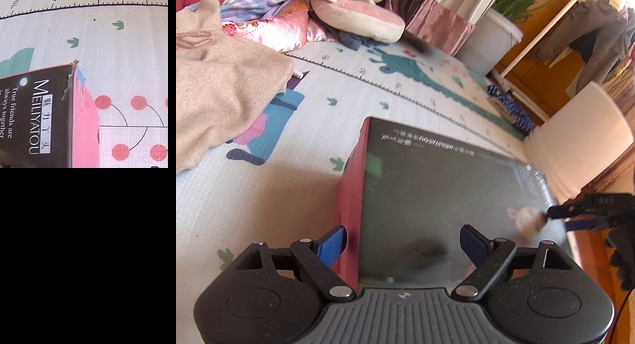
Tell me the distance from the camera to the mat located at [164, 52].
=> about 0.331 m
Identify whichever of pixel [12, 124] and pixel [107, 17] lies farther from the camera.
=> pixel [107, 17]
Verify: pixel [139, 50] has smaller depth from the camera than pixel [23, 97]. Reply YES or NO.
=> NO
What's the depth of pixel [56, 35] in this frame?
=> about 0.388 m
depth of pixel [51, 8]
=> about 0.434 m
